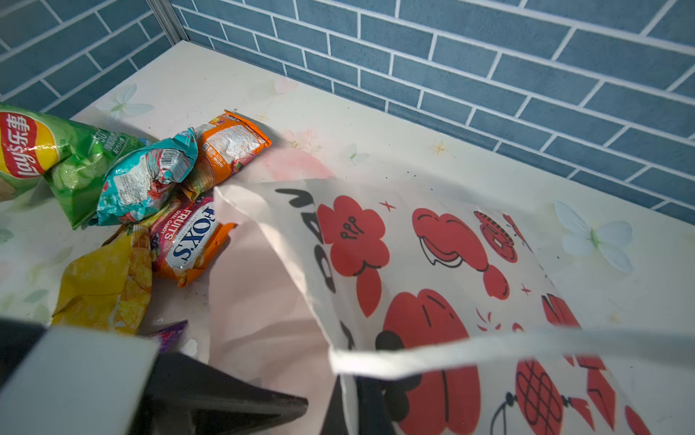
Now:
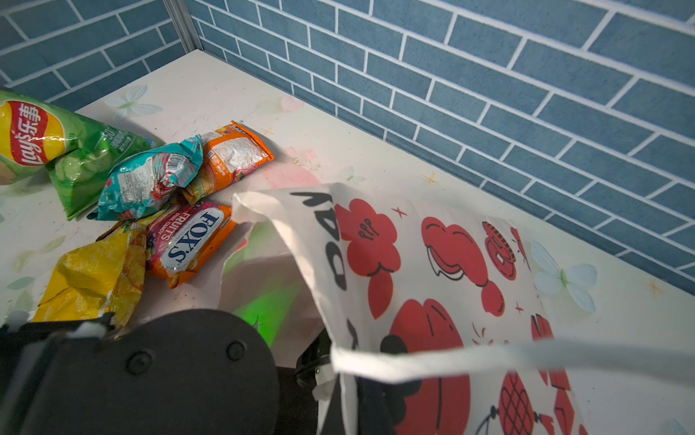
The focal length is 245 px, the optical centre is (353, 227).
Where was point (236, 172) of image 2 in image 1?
[234, 162]
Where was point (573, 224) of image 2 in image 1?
[601, 179]
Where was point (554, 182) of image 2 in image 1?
[578, 135]
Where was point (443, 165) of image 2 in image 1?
[452, 131]
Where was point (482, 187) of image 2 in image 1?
[497, 150]
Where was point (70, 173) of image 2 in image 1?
[67, 181]
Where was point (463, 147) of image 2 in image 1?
[473, 108]
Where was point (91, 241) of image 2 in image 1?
[96, 247]
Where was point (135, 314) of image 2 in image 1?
[148, 316]
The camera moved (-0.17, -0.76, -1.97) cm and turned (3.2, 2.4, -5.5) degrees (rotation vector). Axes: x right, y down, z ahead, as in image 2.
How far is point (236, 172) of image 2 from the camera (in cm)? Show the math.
Same point in image 1: (234, 162)
Lens distortion: small
Without the rotation = (234, 162) rotated by (-3.2, -2.4, 5.5) degrees = (229, 164)
Disparity in y = 164 - 172 = -8 px, too small to triangulate
Estimated depth ≈ 39.6 cm
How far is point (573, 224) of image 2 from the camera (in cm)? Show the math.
Same point in image 1: (601, 179)
Lens distortion: small
Without the rotation = (601, 179) rotated by (-3.2, -2.4, 5.5) degrees = (582, 217)
Disparity in x = 582 - 573 = 9 px, too small to triangulate
Estimated depth ≈ 42.9 cm
